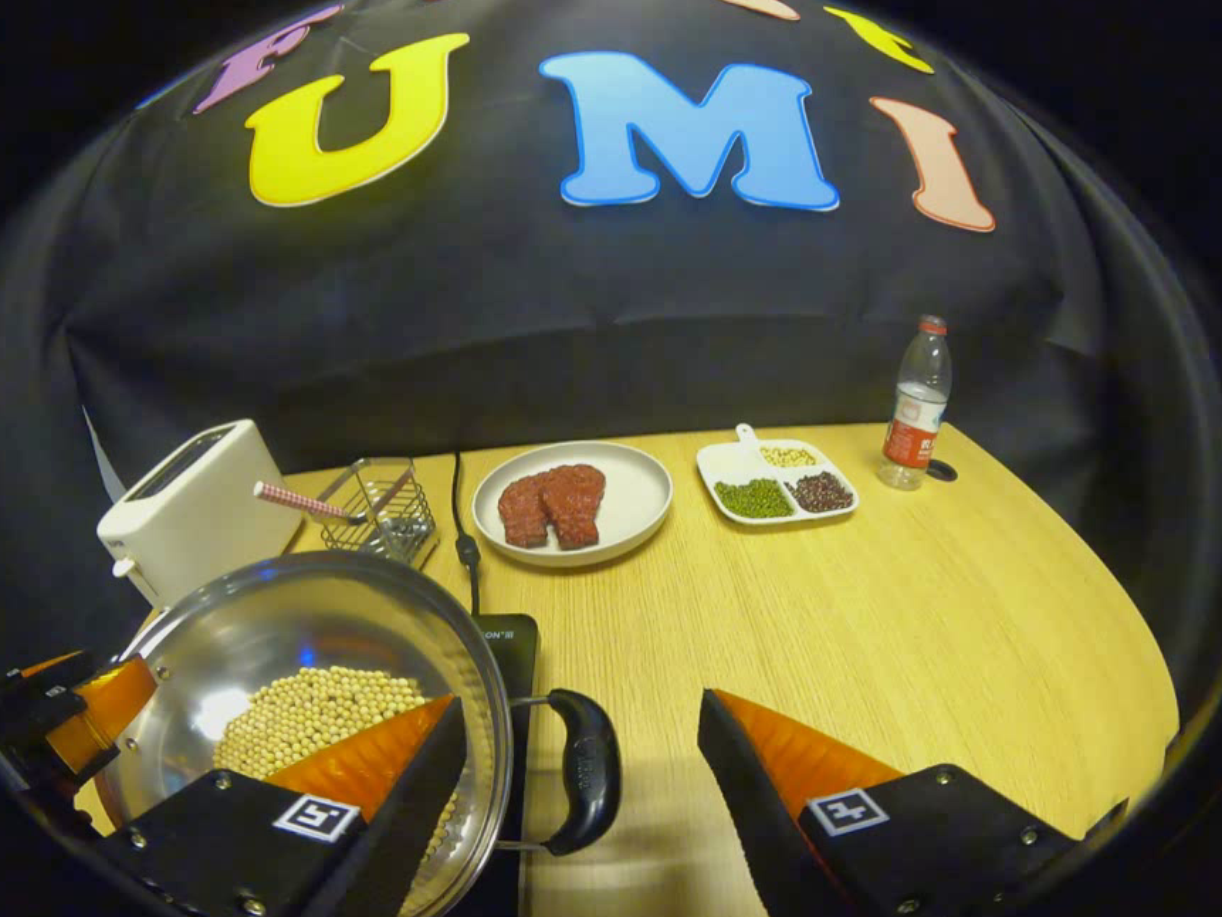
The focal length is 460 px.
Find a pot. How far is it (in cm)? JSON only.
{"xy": [329, 608], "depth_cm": 25.1}
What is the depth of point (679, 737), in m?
0.269
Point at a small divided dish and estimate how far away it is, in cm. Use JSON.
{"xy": [734, 462], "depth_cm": 50.6}
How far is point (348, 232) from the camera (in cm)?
40.6
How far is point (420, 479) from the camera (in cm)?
56.9
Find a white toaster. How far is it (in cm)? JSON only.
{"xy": [185, 530], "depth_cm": 29.9}
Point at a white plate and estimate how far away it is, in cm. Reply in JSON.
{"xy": [639, 487], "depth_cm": 49.5}
